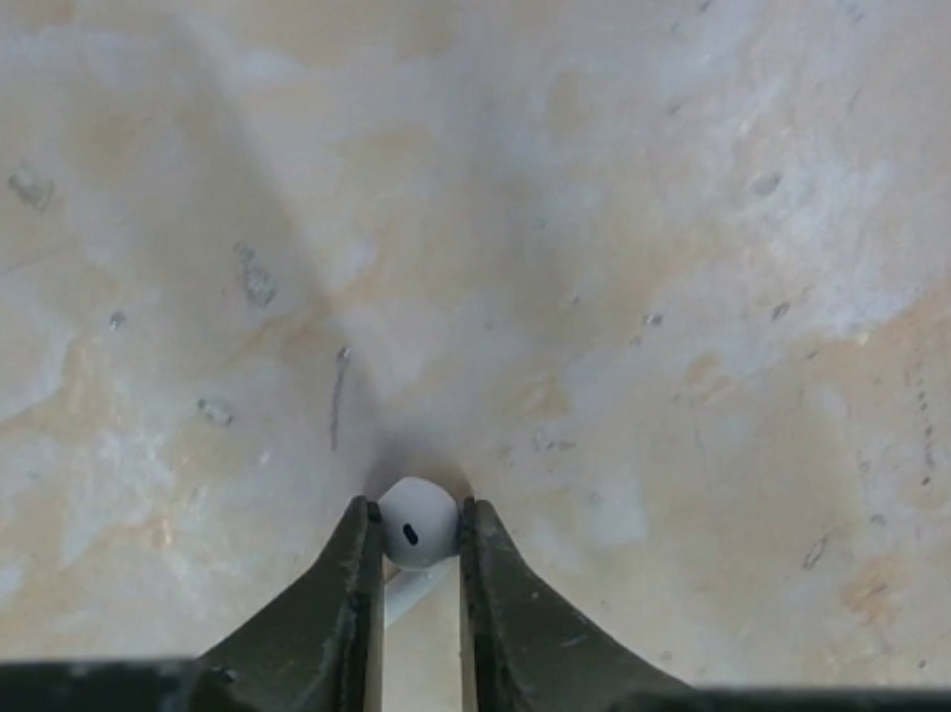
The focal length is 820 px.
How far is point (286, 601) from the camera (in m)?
0.098
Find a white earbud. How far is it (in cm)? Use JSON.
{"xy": [418, 511], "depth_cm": 14.7}
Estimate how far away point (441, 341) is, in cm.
14.2
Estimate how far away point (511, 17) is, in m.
0.125
